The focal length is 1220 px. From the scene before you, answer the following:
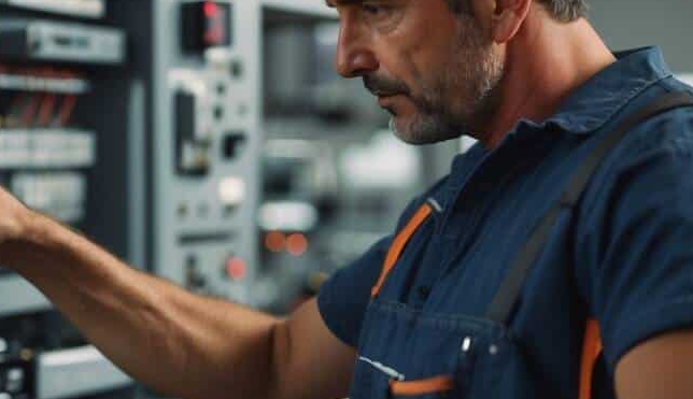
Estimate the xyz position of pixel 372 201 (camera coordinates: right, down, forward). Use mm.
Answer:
(174, 15, 8110)

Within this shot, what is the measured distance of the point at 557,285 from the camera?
1255 millimetres

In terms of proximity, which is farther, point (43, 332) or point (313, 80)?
point (313, 80)

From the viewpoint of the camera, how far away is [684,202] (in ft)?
3.76

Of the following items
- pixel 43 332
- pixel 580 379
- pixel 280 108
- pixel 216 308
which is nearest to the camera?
pixel 580 379

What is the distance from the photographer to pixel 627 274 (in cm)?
115

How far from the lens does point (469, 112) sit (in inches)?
57.1

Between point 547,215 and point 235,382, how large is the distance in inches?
27.3

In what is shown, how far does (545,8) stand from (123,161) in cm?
115

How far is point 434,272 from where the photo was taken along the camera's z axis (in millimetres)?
1479

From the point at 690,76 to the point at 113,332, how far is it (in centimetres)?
647

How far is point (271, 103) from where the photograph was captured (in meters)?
7.98

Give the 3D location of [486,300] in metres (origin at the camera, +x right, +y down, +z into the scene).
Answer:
(0.15, 0.11, 1.32)

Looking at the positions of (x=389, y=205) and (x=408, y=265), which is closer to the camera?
(x=408, y=265)

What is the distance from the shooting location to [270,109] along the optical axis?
25.9 feet

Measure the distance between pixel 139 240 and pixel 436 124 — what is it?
1.09 metres

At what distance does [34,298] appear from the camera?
2147 millimetres

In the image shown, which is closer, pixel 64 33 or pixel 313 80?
pixel 64 33

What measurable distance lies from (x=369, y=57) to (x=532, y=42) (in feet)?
0.63

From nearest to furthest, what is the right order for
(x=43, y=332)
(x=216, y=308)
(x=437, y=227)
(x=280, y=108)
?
(x=437, y=227)
(x=216, y=308)
(x=43, y=332)
(x=280, y=108)

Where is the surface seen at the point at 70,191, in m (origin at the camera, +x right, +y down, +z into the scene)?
(-0.54, -0.01, 2.35)

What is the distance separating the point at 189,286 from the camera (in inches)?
99.2

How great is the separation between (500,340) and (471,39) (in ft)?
1.19
